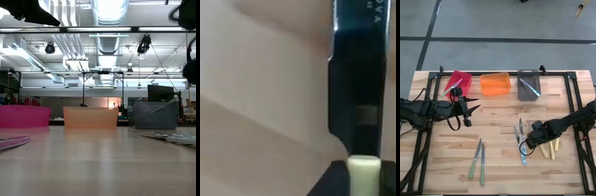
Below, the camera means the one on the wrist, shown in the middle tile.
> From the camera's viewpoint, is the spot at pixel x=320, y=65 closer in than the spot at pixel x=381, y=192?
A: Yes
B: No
B
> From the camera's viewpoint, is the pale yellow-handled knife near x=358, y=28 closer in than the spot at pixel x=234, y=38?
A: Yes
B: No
A
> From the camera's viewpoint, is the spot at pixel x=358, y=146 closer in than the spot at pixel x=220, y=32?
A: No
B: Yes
B
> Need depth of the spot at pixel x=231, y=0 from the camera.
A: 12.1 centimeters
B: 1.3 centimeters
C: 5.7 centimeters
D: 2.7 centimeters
A
